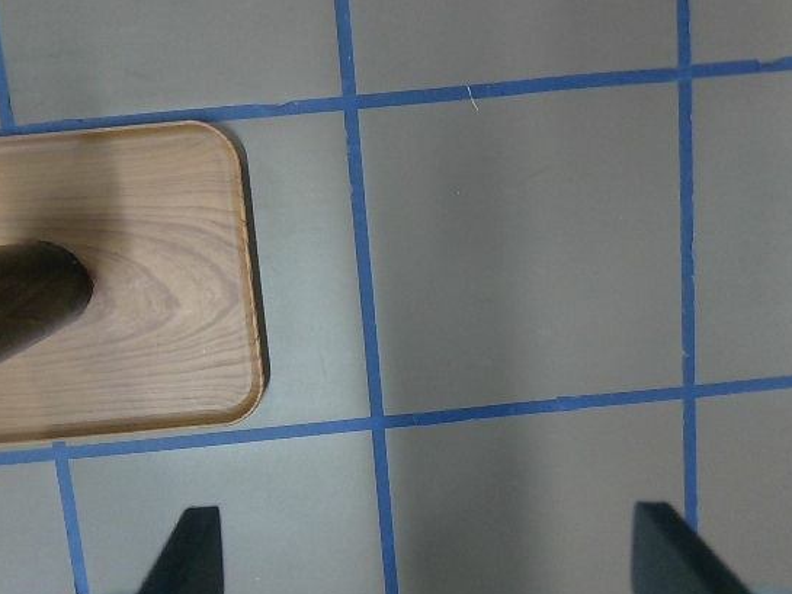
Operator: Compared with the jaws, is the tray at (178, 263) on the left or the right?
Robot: Left for the tray at (178, 263).
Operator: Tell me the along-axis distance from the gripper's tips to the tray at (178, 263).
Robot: 0.338 metres along the approach axis.
